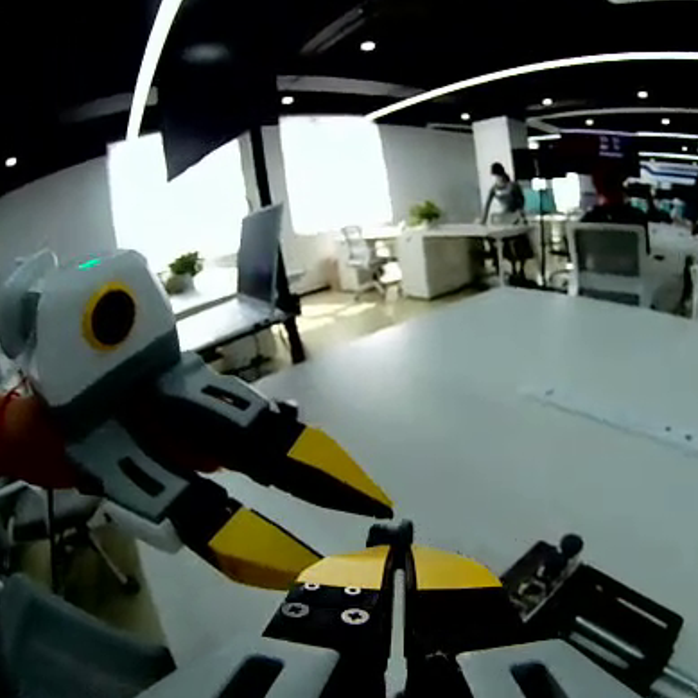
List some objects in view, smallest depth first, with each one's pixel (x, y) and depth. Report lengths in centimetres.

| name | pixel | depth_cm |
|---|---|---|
| computer monitor | [259, 250] | 88.4 |
| gray mesh office chair | [607, 259] | 181.1 |
| green potted plant | [182, 271] | 271.0 |
| white desk | [435, 261] | 410.1 |
| green potted plant | [426, 212] | 442.6 |
| gray mesh office chair | [368, 266] | 448.3 |

